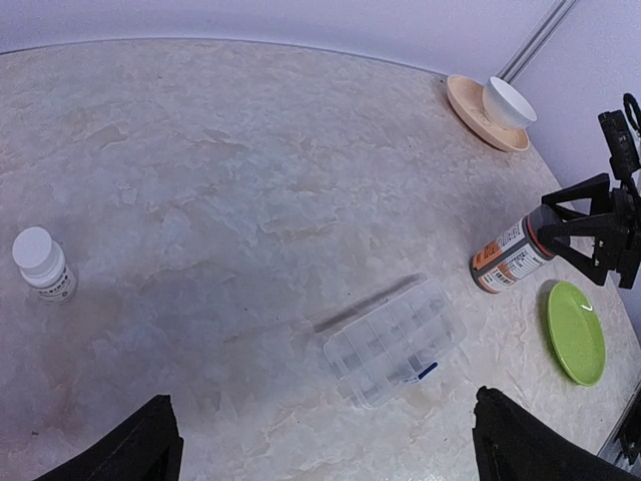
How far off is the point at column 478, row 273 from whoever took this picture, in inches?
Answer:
The point at column 478, row 273 sits about 14.2 in away.
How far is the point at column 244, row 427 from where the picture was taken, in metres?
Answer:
I'd estimate 0.215 m.
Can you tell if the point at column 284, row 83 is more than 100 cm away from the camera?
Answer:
Nope
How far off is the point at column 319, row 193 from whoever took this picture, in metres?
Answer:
The camera is 0.347 m from the point at column 319, row 193.
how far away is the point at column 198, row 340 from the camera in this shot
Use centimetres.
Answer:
About 23.5 cm from the camera.
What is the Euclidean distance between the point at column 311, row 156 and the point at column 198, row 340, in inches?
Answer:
Around 8.8 in.
